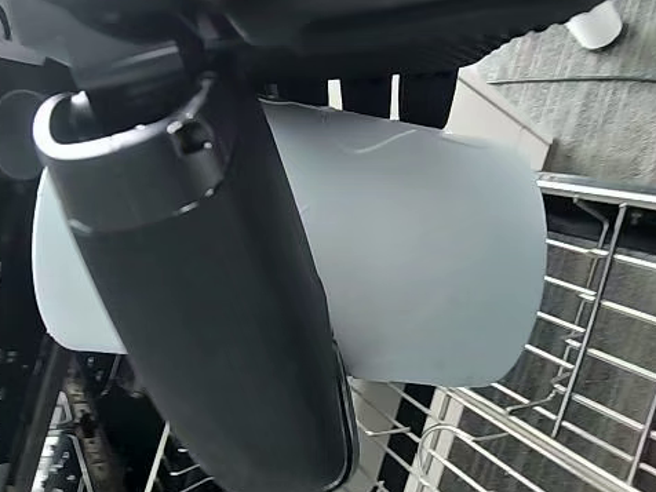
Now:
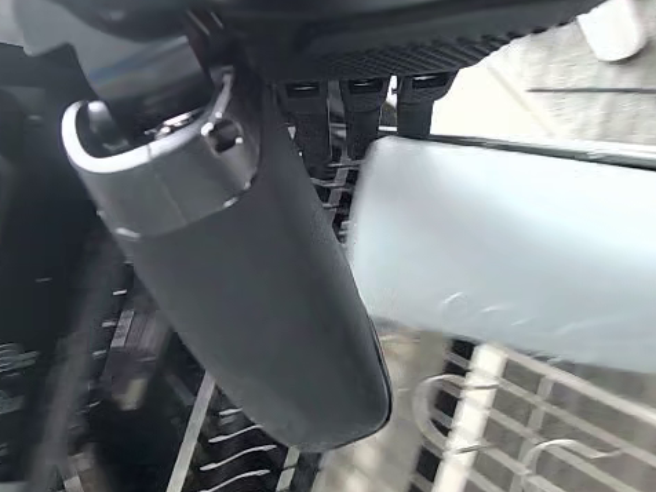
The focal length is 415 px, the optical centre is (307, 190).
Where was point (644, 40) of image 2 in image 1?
[624, 26]
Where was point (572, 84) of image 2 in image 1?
[555, 74]
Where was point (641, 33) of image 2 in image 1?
[622, 20]
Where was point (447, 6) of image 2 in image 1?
on the gripper
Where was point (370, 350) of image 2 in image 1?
on the gripper
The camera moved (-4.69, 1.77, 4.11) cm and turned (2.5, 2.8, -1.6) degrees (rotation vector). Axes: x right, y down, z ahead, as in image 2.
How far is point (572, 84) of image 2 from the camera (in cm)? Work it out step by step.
In image 1: (555, 74)
Lens distortion: small
Without the rotation = (555, 74) rotated by (-2.5, -2.8, 1.6) degrees = (529, 103)
Disparity in x = 529 - 572 = -43 px
Pixels from centre = 529 - 307 = 222 px
Depth = (focal length * move right - pixels from centre * move ahead) / disparity = (415 * (-4.69) - 222 * 4.11) / (-43) = (-1946.35 - 912.42) / (-43) = -2858.77 / (-43) = 66.5 cm
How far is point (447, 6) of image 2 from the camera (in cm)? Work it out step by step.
In image 1: it moves with the camera, so can't triangulate
Depth ≈ 4.9 cm
